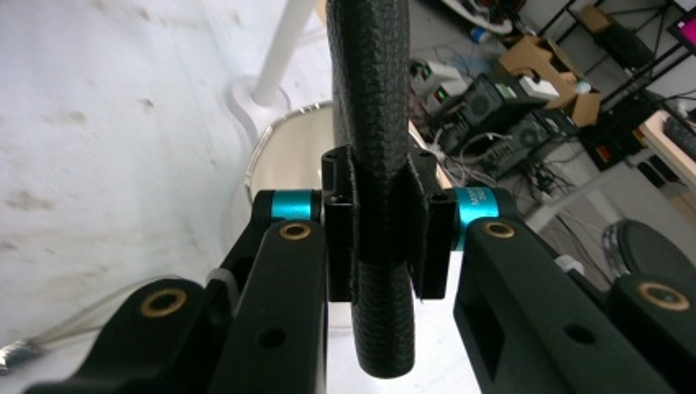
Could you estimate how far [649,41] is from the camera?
2339 mm

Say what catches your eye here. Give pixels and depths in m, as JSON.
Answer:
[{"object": "black textured wallet", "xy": [371, 123], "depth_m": 0.100}, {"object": "white bowl", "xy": [288, 155], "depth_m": 0.252}]

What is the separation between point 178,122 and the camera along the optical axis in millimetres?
300

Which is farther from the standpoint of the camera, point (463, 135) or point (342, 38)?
point (463, 135)

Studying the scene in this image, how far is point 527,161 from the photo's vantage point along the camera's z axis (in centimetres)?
162.9

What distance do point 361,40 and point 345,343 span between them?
0.225 meters

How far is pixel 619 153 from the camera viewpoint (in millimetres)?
2201

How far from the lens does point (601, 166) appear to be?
7.513 ft

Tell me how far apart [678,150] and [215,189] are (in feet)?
4.082

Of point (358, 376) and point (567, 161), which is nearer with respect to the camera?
point (358, 376)

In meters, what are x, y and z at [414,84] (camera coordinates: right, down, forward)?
(0.336, -0.563, 1.795)

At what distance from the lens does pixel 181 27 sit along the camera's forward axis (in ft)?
1.189

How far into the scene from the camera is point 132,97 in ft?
0.960

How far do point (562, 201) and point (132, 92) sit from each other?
5.658ft

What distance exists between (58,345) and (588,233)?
213.2cm

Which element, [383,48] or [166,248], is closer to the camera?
[383,48]

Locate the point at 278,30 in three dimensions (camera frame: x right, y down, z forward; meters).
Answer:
(-0.055, -0.132, 0.284)

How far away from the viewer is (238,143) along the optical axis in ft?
1.038
